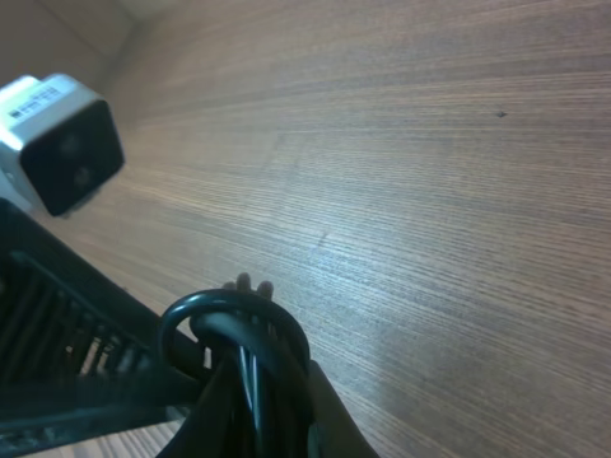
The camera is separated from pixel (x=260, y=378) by 81 millimeters.
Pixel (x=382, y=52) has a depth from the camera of 373 millimeters.
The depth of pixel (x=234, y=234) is 375 millimeters.
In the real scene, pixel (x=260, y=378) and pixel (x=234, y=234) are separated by 300 millimeters, point to point.
